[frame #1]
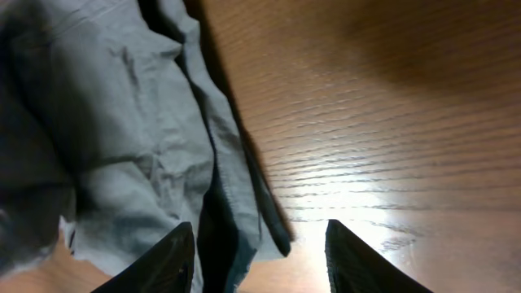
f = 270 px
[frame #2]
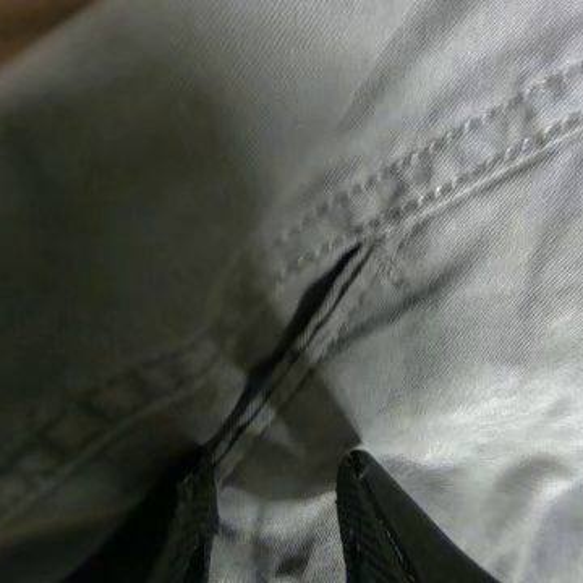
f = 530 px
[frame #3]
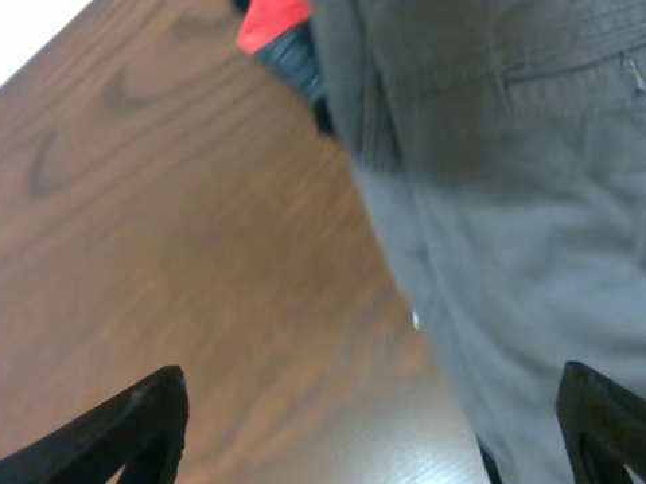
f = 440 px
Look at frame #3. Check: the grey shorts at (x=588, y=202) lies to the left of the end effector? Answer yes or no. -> no
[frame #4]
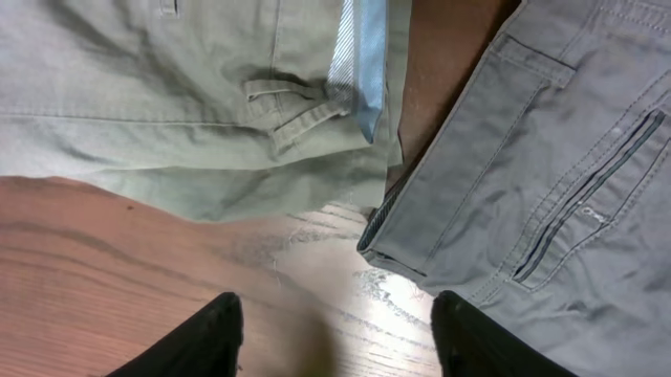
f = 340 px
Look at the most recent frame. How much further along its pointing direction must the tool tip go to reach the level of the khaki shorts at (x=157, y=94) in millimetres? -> 130 mm
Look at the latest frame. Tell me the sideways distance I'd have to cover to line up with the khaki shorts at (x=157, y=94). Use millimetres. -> left 104 mm
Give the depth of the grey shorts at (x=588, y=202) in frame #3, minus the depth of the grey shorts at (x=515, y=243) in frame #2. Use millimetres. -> 124 mm
